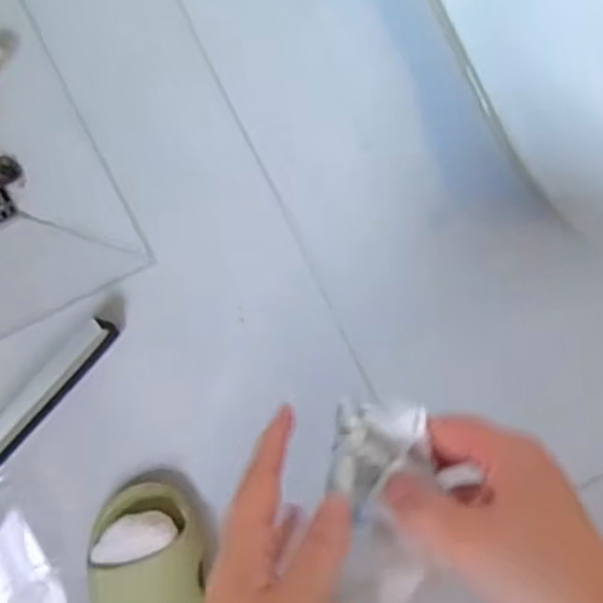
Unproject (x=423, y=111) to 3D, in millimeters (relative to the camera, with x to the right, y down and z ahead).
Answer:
(99, -155, 649)

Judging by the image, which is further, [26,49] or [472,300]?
[472,300]

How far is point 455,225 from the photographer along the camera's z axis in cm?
67.6

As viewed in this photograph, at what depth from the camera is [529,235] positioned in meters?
0.679

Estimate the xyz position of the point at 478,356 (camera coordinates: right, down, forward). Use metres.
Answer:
(0.152, 0.047, 0.696)

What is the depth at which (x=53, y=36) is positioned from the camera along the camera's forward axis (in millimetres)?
610

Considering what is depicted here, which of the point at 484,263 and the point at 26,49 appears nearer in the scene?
the point at 26,49

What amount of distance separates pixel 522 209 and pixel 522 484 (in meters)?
0.371

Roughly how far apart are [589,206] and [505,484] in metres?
0.381

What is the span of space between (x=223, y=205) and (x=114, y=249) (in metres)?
0.098

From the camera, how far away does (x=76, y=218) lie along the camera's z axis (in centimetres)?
64.1

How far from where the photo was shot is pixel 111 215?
2.111 ft

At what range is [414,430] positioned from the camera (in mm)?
382

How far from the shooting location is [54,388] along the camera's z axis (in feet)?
2.057

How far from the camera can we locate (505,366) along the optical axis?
698mm

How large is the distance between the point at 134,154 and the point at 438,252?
0.268 metres

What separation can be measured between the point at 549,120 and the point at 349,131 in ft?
0.527

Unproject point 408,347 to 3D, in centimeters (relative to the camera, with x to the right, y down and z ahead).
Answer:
(9.1, 3.9, 68.9)

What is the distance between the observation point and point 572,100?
63.5cm

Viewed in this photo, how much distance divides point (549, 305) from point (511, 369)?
0.209 feet
